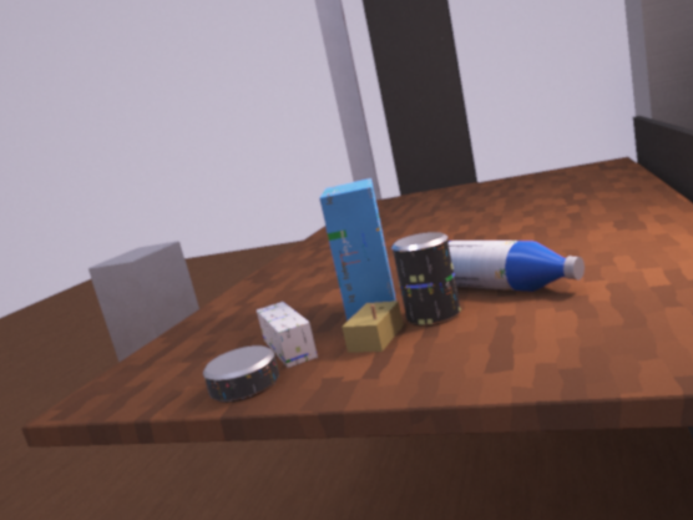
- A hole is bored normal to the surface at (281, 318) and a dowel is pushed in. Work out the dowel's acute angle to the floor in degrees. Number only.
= 90
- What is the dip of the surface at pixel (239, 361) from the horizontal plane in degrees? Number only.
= 0
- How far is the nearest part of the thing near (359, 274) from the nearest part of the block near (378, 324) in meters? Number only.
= 0.009
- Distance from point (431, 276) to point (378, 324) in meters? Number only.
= 0.096
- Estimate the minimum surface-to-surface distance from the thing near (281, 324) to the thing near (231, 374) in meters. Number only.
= 0.015
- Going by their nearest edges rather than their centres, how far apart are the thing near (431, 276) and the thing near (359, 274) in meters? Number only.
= 0.014
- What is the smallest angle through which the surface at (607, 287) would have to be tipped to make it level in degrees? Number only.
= 0
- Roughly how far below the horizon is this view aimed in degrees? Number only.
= 13
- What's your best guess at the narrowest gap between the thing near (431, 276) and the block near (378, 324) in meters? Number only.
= 0.007
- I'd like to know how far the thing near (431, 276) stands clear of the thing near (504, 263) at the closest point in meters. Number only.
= 0.052
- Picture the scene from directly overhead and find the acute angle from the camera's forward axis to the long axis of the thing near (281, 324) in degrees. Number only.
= 19
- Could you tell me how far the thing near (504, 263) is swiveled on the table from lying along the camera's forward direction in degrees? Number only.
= 40
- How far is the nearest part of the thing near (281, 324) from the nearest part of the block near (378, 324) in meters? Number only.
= 0.040
